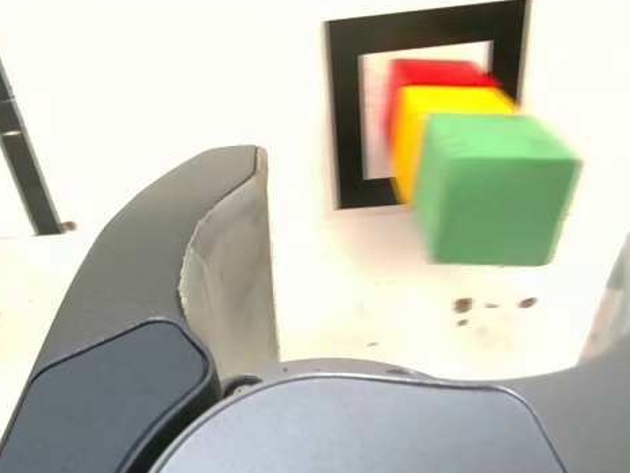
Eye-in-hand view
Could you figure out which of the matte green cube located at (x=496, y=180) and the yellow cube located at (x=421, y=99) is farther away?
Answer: yellow cube
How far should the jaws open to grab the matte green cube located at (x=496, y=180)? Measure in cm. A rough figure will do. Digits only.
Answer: 5
